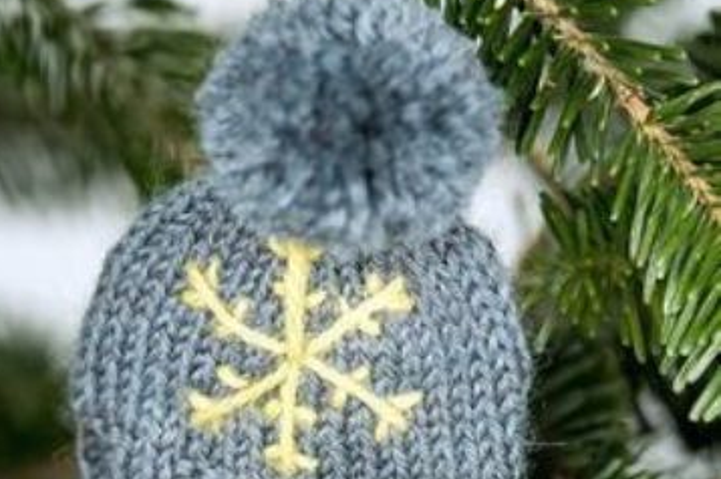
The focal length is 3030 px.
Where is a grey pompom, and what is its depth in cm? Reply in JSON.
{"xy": [349, 119], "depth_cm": 41.9}
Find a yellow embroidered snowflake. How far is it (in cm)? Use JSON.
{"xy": [295, 355], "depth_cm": 44.0}
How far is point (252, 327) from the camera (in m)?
0.44
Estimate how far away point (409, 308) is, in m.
0.44
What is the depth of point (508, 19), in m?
0.46
